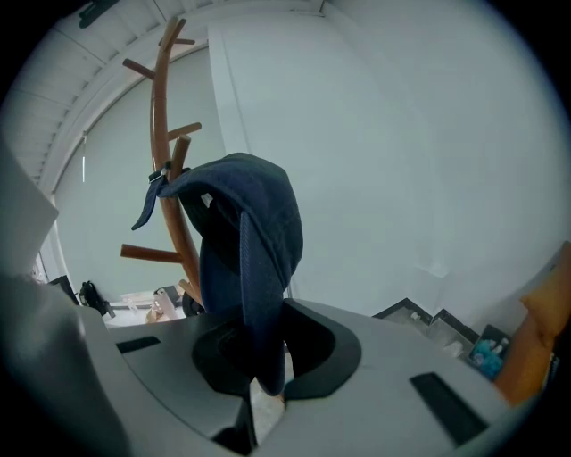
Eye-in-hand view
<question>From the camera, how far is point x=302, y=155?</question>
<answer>54.1 cm</answer>
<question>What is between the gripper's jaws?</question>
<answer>A dark blue cap</answer>
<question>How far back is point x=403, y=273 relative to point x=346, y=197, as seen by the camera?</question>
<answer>11.3 cm</answer>
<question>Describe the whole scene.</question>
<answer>A gripper with black fingertips is at a dark blue cap, whose strap is by a peg of a wooden coat rack. Behind it are pale walls and a white ceiling, with a cluttered white surface at the lower left. At the lower right there is an orange-brown object and some items near the floor.</answer>
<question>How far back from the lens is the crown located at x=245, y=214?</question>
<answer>7.4 cm</answer>
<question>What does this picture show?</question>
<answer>A wide-angle view of a gripper at a dark blue cap beside a wooden coat rack in a pale-walled room.</answer>
